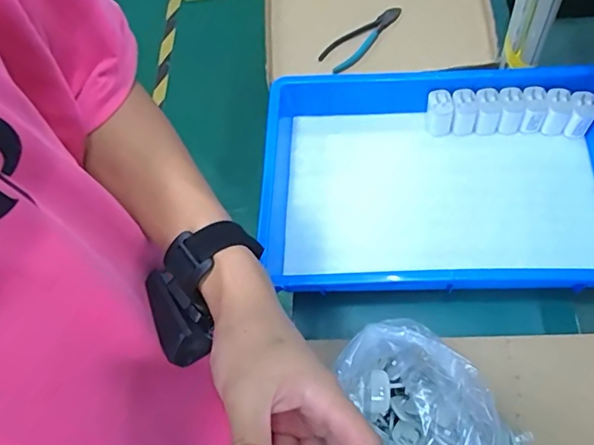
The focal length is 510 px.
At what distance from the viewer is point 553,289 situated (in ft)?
1.94

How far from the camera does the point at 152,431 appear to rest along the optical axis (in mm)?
382

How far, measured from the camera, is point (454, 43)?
2.536 feet

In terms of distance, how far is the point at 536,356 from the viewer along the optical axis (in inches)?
21.99

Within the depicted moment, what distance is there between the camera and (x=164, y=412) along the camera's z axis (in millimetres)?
399

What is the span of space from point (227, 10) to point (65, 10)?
1849mm

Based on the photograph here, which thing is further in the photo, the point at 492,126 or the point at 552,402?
the point at 492,126

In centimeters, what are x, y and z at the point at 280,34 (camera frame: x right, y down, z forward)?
(-2.3, -29.0, 79.9)

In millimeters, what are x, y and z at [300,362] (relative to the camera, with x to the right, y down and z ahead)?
(2, 79, 289)

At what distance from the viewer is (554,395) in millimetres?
535

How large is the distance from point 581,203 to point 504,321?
7.72 inches

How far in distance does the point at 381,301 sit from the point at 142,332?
32.3cm

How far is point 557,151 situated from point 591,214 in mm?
97

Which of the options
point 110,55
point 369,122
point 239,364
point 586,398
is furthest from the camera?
point 369,122

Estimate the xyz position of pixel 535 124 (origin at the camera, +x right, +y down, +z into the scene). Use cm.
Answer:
(32.3, -13.4, 66.4)

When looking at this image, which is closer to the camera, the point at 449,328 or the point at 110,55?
the point at 110,55

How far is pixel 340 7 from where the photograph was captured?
2.711 ft

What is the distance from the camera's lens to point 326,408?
0.27 m

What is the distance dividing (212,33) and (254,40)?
0.19 meters

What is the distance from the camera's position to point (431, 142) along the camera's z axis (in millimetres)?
700

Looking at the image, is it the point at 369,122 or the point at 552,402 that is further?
the point at 369,122

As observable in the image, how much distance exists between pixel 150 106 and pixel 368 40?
1.633 ft

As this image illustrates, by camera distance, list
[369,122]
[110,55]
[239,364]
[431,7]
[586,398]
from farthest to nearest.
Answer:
1. [431,7]
2. [369,122]
3. [586,398]
4. [110,55]
5. [239,364]
